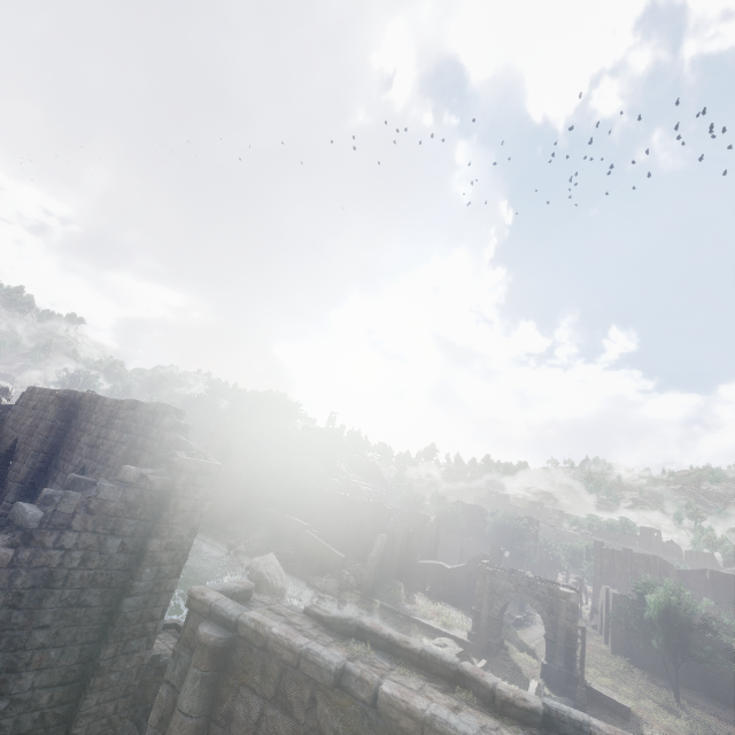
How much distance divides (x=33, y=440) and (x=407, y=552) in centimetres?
3902

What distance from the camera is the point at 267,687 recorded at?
5996mm

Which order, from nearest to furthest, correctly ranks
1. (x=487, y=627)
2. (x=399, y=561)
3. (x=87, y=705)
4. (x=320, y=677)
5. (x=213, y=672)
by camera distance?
(x=320, y=677)
(x=213, y=672)
(x=87, y=705)
(x=487, y=627)
(x=399, y=561)

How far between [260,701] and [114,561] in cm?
600

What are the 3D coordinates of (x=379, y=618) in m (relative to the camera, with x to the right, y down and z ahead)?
(1.06, 22.08, 32.34)

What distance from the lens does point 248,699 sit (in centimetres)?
600

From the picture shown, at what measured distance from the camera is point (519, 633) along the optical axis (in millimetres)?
34844

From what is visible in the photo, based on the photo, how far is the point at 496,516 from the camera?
68.6m

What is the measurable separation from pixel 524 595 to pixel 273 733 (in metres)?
31.0

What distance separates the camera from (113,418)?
1439 cm

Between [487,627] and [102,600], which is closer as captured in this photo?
[102,600]

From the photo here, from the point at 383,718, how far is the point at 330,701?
34.4 inches

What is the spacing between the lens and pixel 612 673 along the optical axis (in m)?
32.1

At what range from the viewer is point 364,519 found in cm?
4950

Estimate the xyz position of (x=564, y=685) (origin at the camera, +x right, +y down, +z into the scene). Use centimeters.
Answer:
(1418, 2286, 2645)

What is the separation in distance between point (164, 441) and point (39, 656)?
18.4ft

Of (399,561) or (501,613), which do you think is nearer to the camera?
(501,613)

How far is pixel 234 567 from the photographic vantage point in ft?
114

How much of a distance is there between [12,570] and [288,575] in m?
33.2

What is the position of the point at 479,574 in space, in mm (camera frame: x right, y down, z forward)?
(9807, 18156, 32188)

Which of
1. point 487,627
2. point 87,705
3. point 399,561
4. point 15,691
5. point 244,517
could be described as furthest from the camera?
point 244,517

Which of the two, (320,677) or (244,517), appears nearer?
(320,677)

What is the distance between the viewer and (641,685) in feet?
103
